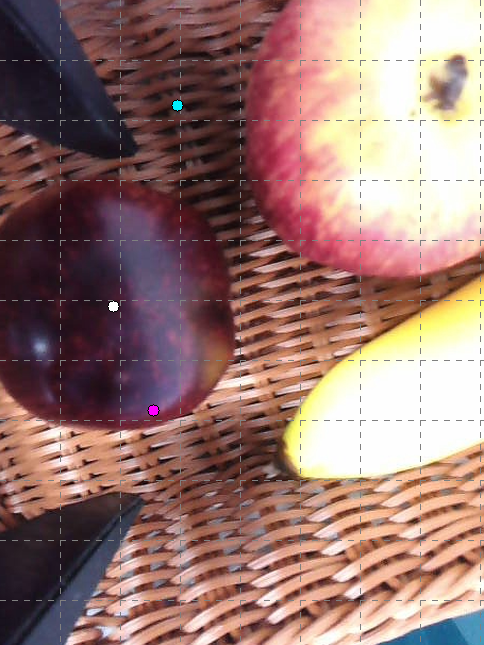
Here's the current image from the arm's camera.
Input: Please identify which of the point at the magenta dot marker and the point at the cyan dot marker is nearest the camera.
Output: The point at the magenta dot marker
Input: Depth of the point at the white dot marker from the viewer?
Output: 3.9 in
